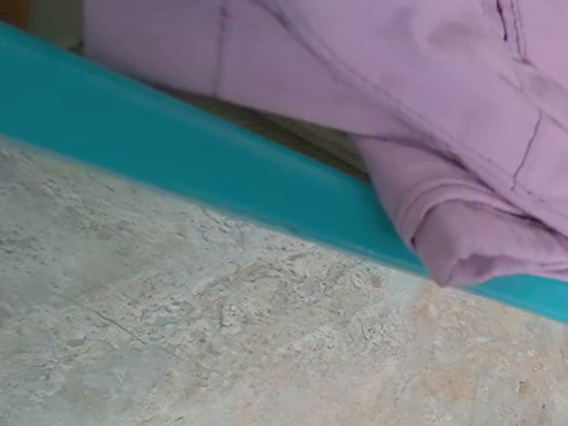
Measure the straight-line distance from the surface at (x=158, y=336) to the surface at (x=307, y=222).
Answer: 10.9 centimetres
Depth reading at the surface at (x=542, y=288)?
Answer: 13.6 centimetres
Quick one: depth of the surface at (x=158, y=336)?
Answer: 20.5 centimetres
